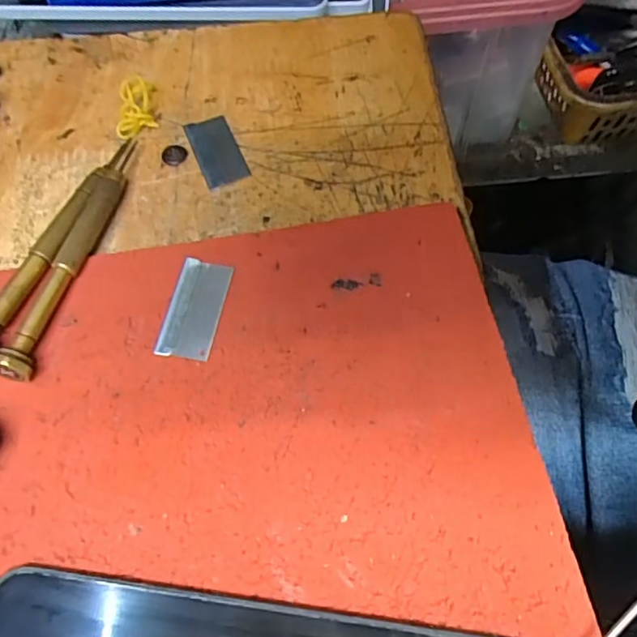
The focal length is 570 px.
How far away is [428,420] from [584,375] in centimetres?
17.4

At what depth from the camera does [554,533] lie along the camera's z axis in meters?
0.17

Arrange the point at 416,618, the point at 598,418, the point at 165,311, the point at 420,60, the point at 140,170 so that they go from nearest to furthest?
the point at 416,618 → the point at 165,311 → the point at 140,170 → the point at 420,60 → the point at 598,418

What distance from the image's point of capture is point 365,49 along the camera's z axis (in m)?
0.27

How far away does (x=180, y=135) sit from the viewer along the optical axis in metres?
0.25

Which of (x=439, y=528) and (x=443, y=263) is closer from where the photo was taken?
(x=439, y=528)

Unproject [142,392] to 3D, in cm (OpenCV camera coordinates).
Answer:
(-5.9, 2.5, 19.0)

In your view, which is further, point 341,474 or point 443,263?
point 443,263

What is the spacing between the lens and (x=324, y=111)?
25.2 centimetres

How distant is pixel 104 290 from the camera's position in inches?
8.14

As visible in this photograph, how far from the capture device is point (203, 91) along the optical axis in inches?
10.24

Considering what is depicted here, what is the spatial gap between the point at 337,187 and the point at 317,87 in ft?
0.19

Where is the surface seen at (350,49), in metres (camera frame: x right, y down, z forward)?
(0.015, -0.128, 0.269)

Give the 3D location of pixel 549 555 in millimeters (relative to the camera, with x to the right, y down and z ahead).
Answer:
(66, 68, 163)

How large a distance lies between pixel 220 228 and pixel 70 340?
0.229ft

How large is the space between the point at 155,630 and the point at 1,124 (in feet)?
0.72

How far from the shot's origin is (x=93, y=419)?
0.19m

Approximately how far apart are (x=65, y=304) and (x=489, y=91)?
0.34m

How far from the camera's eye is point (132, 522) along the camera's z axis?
17.1 centimetres

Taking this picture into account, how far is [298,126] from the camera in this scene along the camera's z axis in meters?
0.25

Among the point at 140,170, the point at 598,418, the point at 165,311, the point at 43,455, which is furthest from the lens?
the point at 598,418

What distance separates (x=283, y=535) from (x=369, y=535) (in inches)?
1.01

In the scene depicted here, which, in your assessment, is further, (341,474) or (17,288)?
(17,288)
